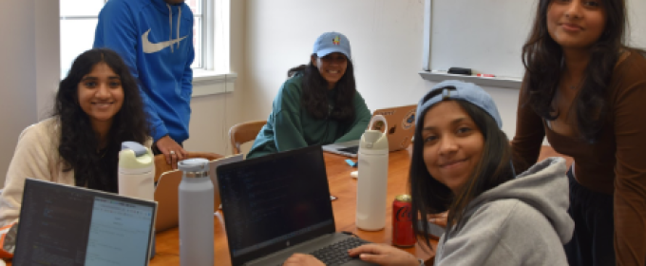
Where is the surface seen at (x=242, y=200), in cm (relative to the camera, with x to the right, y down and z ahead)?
(-18, 16, 130)

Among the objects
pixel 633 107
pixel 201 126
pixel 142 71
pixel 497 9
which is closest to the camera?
pixel 633 107

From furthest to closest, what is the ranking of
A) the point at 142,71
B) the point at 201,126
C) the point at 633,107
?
the point at 201,126
the point at 142,71
the point at 633,107

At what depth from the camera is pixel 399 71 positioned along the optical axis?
12.6ft

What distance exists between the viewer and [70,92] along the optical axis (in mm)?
1928

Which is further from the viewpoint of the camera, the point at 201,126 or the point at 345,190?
the point at 201,126

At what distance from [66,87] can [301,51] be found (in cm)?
256

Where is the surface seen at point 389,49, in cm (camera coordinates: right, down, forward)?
(46, -57, 386)

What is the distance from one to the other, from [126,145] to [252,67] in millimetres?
3412

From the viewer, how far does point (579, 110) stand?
1571 millimetres

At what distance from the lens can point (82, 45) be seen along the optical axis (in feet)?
12.0

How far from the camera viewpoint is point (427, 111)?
1277mm

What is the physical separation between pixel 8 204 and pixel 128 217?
32.6 inches

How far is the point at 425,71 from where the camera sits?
3670mm

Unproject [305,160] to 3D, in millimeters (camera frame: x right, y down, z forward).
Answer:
(-45, 70, 1460)

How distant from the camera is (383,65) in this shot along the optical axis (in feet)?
12.8

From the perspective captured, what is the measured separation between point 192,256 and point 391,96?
283 cm

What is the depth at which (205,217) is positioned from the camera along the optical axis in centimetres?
122

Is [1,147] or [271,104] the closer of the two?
[1,147]

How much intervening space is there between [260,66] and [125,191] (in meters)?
3.41

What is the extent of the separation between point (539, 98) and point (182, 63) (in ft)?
5.88

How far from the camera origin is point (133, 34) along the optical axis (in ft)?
8.32

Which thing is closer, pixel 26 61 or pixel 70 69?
pixel 70 69
